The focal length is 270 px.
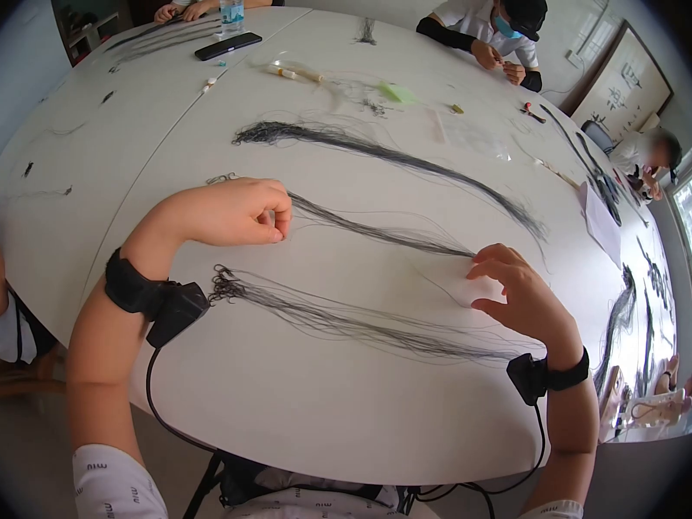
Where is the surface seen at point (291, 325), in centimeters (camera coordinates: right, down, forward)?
(-5.4, 6.7, 25.9)

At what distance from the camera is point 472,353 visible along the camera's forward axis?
27.7 centimetres

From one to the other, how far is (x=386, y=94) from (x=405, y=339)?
1.358 feet

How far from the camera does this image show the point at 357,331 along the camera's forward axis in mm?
269

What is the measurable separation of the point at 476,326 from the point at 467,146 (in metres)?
0.300

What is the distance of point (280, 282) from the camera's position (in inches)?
10.74

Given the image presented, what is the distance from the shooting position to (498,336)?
0.958 feet

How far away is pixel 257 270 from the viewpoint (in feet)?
0.895

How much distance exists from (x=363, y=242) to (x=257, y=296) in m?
0.132

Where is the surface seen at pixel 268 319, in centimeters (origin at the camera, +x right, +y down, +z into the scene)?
(-7.8, 6.1, 25.8)

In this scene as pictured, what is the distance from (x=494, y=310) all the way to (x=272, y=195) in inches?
10.44

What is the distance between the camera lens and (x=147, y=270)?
0.522 ft

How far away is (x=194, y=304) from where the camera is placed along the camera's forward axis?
0.613ft

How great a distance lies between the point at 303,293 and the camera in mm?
273

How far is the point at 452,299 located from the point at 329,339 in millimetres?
154

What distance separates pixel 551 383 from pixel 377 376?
212mm

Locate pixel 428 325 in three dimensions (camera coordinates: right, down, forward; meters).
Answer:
(0.094, 0.074, 0.283)

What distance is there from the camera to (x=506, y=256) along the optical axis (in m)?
0.259
